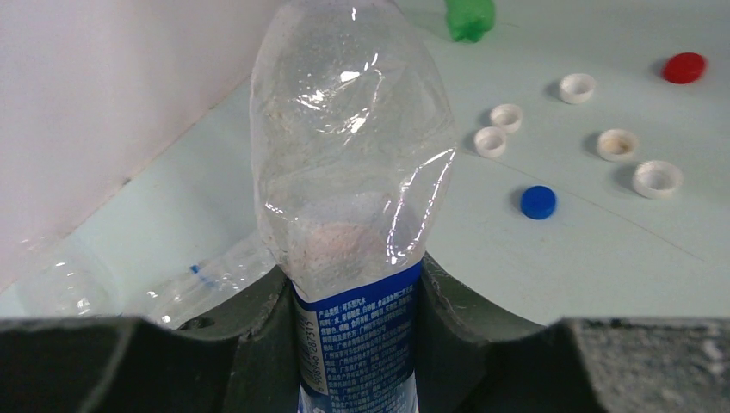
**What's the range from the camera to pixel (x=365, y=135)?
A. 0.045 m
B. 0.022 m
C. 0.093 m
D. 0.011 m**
C.

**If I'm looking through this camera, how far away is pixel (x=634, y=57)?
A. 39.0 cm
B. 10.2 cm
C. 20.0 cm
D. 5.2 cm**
A.

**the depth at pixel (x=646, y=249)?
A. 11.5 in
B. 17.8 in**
A.

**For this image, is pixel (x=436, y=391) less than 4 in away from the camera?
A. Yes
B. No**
A.

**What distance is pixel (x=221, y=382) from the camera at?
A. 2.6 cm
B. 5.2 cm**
B.

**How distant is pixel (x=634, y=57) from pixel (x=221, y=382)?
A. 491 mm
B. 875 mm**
A.

